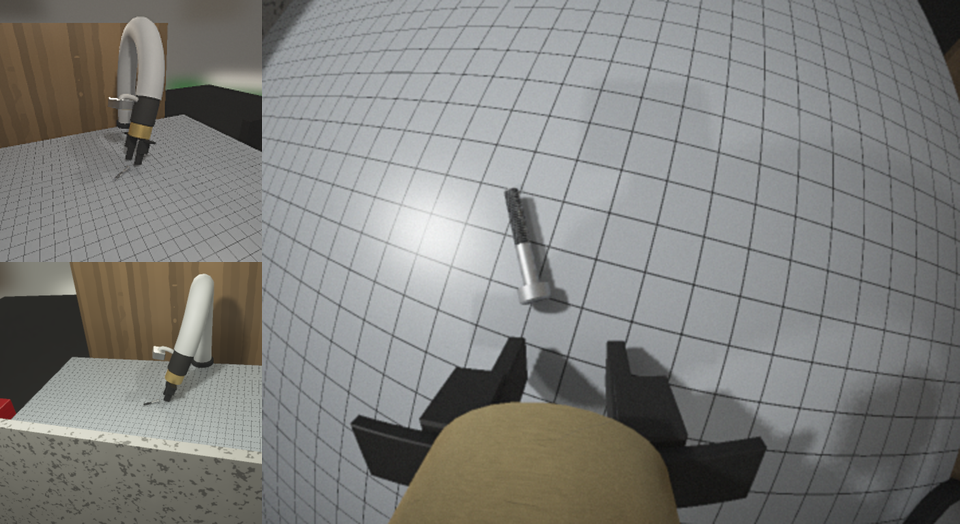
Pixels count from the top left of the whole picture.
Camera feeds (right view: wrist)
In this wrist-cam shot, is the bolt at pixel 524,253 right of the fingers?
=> No.
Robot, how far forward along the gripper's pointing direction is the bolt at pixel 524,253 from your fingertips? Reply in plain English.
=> Approx. 1.7 centimeters.
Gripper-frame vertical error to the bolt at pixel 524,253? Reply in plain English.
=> About 4.5 centimeters up.
